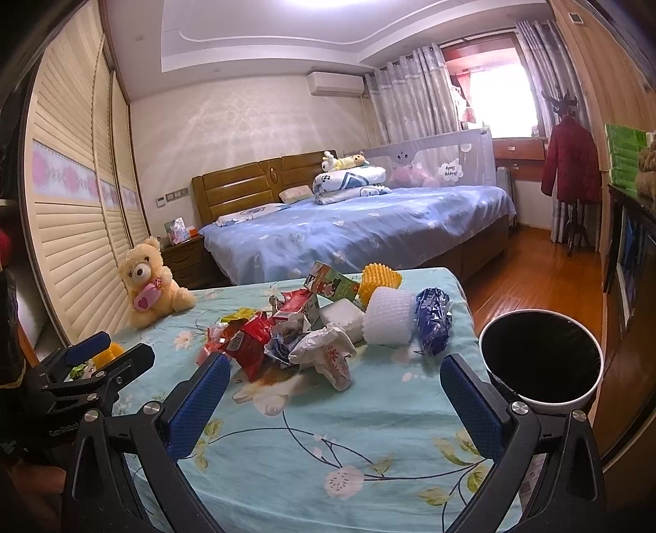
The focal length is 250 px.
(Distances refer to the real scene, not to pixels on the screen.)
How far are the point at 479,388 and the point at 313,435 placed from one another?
187mm

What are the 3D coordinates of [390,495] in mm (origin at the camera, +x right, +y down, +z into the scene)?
(45, 164, 141)

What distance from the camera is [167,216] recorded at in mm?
2022

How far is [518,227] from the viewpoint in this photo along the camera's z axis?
208.4 cm

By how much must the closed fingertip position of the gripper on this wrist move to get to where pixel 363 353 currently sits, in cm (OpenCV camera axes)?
(3.7, 5.3, 18.0)

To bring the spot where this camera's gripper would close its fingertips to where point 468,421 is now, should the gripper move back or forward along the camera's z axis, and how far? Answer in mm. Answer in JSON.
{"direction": "back", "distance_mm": 54}

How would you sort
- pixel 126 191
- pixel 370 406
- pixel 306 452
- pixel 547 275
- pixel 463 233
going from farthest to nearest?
pixel 126 191
pixel 547 275
pixel 463 233
pixel 370 406
pixel 306 452

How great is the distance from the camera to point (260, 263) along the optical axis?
2.260ft

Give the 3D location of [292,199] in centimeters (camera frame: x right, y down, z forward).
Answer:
(-41.2, -84.6, 247.6)

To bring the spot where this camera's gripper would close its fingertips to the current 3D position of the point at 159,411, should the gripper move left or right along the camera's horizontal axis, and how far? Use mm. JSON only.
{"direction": "left", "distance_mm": 58}

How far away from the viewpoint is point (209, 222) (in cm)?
221.6

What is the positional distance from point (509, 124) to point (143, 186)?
379.1 centimetres

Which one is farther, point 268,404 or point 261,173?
point 261,173

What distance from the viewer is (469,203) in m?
1.145

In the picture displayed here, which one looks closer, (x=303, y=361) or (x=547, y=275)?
(x=303, y=361)

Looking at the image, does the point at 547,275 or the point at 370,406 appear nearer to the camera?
the point at 370,406

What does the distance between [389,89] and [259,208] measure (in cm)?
226.0

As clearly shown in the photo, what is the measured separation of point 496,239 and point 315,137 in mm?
2320

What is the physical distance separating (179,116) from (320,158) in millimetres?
1694

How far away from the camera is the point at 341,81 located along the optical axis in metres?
2.476

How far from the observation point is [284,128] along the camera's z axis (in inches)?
96.65

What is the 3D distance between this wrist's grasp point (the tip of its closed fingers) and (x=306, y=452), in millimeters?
138

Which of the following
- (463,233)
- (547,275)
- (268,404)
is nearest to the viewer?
(268,404)

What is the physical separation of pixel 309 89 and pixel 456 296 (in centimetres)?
321.1

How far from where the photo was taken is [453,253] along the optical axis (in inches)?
43.32

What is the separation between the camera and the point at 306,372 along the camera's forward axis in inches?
12.18

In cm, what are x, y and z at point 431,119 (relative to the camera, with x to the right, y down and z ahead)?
(110.1, -181.2, 224.6)
